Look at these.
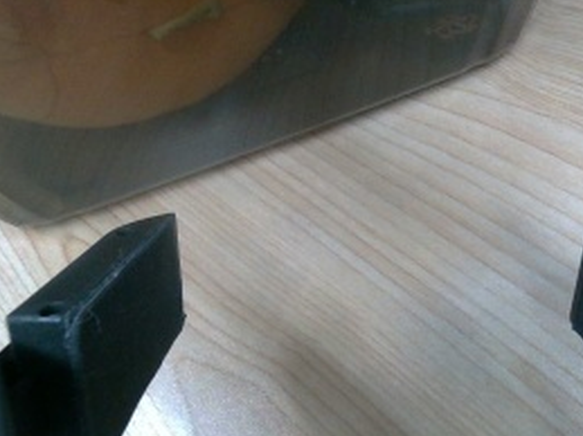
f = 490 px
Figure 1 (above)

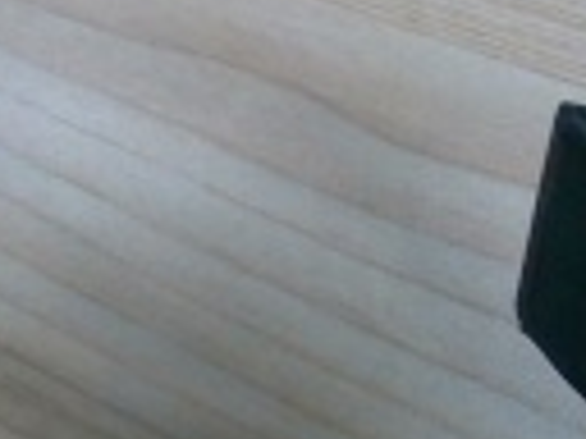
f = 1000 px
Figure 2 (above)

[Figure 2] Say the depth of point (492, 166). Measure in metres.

0.157 m.

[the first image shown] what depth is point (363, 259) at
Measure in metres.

0.140 m.

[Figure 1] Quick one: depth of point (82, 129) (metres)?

0.129 m.

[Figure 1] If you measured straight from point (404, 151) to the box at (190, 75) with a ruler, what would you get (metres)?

0.070 m.

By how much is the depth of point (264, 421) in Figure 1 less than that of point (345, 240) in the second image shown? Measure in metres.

0.026 m.

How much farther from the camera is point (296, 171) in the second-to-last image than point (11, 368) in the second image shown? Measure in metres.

0.023 m.

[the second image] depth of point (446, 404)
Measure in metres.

0.144 m.

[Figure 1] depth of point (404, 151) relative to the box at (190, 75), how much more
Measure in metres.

0.030 m.

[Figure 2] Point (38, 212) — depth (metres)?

0.144 m.

